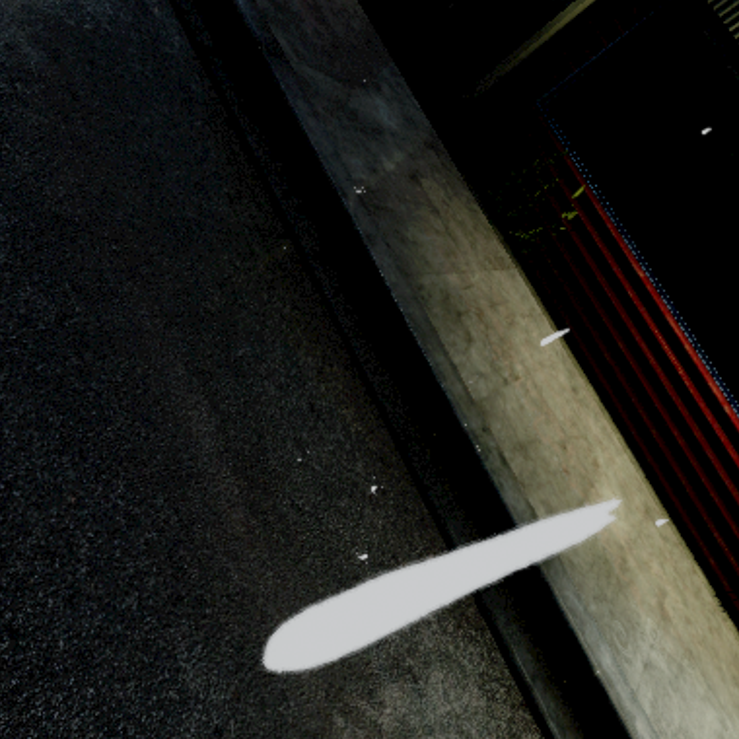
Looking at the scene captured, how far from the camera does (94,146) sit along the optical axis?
10.1ft

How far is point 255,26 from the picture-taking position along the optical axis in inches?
182

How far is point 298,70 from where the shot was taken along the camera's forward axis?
490 centimetres

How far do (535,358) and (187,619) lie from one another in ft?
14.0

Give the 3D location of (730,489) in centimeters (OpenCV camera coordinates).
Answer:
(339, 113, 669)

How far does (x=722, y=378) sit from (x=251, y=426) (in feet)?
17.4

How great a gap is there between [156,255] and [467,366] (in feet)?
8.12

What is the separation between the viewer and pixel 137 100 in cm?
355

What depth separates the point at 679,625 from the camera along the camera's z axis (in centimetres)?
544

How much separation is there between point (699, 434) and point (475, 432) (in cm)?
353

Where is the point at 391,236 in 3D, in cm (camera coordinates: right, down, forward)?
(14, -102, 476)

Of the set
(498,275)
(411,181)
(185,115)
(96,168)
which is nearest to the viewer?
(96,168)

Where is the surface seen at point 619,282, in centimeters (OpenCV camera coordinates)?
(249, -91, 685)

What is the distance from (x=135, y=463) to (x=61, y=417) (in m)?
0.36

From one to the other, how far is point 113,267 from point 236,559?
57.8 inches

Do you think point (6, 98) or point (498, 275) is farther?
point (498, 275)

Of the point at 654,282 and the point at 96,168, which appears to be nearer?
the point at 96,168

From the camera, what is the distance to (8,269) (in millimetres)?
2367

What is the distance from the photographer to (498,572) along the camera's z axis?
0.94 feet

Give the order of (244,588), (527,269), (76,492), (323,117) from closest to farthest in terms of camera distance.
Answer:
1. (76,492)
2. (244,588)
3. (323,117)
4. (527,269)

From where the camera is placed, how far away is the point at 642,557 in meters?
5.54

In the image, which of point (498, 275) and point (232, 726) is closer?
point (232, 726)

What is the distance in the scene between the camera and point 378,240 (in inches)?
177
